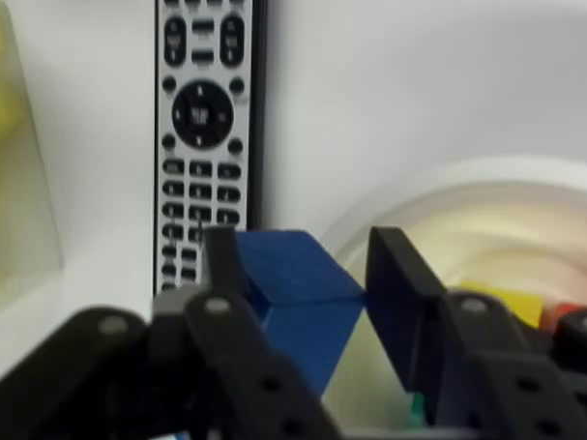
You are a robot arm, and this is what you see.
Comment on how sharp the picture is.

The picture is soft and somewhat blurry, with little fine detail.

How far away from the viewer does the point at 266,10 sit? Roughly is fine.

11 inches or so.

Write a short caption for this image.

A gripper at a blue block beside a remote control and a pale round container.

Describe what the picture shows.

A dark robotic gripper is at a blue block above a white surface, with a silver and black remote control and a pale round container holding colorful items nearby.

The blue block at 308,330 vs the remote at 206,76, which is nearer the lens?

Pretty sure it's the blue block.

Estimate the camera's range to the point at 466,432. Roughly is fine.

4 inches from the camera.

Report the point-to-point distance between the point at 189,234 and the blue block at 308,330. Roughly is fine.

6 inches

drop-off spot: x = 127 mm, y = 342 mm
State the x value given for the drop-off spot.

The x value for the drop-off spot is 127 mm.

